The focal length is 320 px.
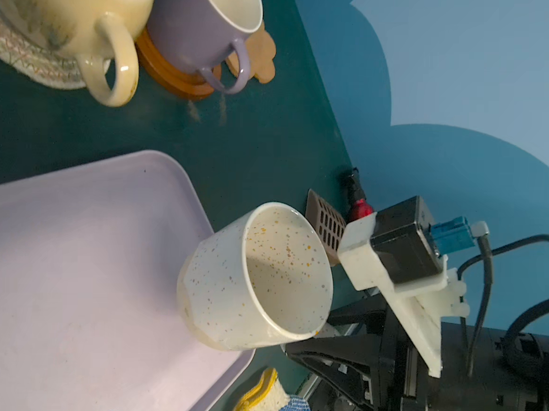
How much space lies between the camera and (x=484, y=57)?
50.6 centimetres

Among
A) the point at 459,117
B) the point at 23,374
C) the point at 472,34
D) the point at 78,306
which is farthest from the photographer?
the point at 459,117

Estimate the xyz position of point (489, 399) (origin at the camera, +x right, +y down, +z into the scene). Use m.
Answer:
(0.123, 0.104, 0.167)

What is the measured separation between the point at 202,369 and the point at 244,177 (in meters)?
0.208

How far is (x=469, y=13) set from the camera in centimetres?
50.4

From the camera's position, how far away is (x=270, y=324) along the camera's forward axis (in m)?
0.192

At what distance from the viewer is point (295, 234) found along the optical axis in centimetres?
24.6

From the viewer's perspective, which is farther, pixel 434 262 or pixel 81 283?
pixel 81 283

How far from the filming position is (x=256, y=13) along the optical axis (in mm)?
338

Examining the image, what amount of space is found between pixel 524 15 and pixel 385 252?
51.0 cm

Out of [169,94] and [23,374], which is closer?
[23,374]

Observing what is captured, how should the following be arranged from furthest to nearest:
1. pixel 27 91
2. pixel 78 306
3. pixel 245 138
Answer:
pixel 245 138
pixel 27 91
pixel 78 306

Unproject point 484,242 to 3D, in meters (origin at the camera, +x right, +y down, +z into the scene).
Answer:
(0.102, 0.017, 0.149)

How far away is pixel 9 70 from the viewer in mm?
248

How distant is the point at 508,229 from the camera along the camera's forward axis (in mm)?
548

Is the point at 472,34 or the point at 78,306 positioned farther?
the point at 472,34

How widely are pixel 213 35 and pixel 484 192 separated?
1.659ft

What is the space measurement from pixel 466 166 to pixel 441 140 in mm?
60

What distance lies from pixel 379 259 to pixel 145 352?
0.206m

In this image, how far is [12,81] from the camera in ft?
0.809

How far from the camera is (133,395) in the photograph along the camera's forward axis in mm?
240

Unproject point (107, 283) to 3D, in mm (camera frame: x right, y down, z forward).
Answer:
(-132, 59, 250)

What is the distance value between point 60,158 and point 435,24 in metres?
0.555
